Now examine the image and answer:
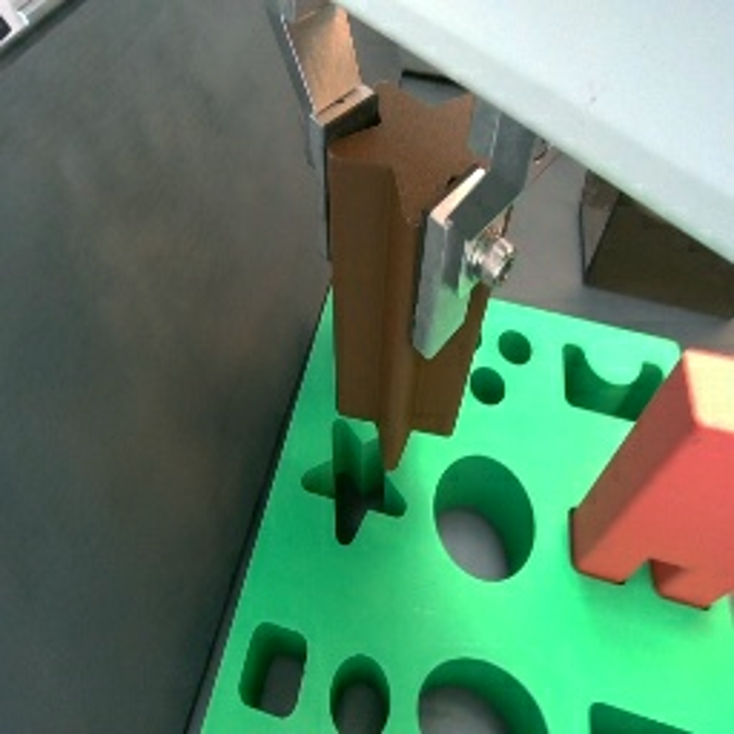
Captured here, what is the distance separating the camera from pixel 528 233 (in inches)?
16.33

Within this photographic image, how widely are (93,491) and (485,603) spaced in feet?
0.632

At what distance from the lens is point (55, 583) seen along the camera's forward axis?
0.197 meters

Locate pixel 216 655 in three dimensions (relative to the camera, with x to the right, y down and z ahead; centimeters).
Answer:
(-7.8, 11.8, 24.6)

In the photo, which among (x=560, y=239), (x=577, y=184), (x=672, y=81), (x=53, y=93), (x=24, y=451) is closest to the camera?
(x=672, y=81)

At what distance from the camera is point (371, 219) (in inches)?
5.36

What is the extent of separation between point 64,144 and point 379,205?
0.198m

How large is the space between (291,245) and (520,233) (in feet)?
0.704

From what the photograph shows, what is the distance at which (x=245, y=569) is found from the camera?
0.267m

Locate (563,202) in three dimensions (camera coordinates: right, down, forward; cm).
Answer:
(20.1, -12.4, 43.8)

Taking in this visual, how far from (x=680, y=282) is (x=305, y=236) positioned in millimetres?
304

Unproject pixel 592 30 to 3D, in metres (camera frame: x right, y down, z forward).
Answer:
(0.035, -0.038, 0.066)

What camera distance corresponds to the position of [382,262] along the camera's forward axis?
147 mm

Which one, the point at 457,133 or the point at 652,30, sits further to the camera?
the point at 457,133

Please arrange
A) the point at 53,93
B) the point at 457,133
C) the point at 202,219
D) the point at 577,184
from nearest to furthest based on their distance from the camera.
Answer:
the point at 457,133
the point at 53,93
the point at 202,219
the point at 577,184

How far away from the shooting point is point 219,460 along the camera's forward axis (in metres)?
0.268

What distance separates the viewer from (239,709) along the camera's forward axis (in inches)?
7.57

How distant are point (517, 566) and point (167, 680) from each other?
19.1 cm

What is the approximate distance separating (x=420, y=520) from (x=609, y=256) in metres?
0.250

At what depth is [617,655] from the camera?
20.3 cm

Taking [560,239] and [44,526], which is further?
[560,239]

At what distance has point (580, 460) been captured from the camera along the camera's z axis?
249 mm

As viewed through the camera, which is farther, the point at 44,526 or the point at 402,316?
the point at 44,526
